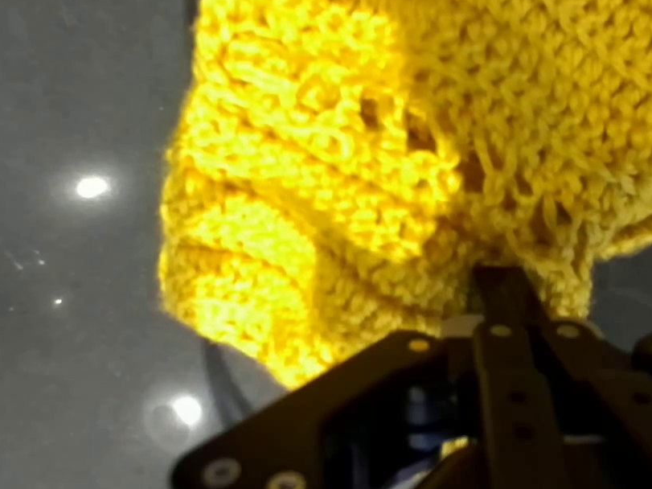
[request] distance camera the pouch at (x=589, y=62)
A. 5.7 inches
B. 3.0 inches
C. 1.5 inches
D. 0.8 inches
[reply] A
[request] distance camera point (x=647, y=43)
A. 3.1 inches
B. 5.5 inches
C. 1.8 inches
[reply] B
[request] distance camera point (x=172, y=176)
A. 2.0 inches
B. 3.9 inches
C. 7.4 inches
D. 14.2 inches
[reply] C
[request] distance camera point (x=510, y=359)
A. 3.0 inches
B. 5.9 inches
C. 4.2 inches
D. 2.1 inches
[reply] C
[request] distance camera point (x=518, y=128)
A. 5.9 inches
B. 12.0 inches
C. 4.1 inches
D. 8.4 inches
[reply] A
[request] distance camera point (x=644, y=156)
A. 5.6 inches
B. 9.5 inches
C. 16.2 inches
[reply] A
